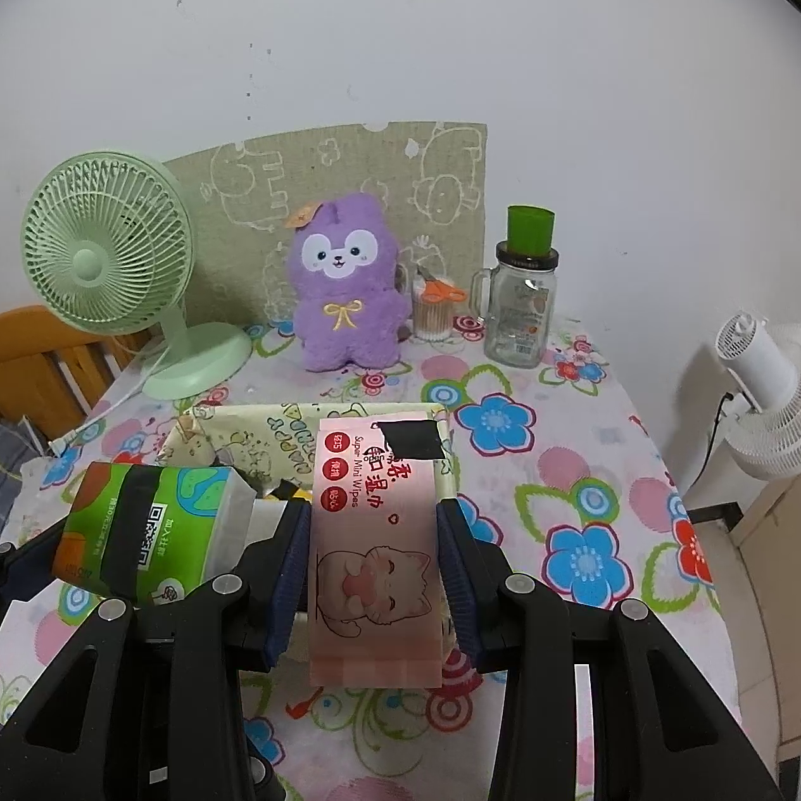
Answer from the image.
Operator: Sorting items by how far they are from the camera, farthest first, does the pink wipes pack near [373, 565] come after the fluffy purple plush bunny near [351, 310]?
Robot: yes
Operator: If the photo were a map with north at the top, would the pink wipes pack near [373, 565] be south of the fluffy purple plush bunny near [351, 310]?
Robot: yes
